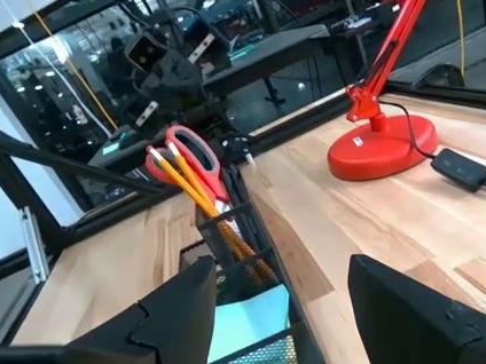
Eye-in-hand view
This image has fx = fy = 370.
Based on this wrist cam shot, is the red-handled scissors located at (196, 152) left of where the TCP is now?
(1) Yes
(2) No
1
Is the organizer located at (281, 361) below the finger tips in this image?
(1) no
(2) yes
2
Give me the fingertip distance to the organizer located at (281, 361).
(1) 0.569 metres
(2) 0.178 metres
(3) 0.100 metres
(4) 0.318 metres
2
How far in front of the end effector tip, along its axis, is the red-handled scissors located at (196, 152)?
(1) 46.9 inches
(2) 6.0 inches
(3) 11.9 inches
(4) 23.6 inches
3
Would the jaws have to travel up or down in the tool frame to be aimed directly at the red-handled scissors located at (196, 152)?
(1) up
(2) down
2
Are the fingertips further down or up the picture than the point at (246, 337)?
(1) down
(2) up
2
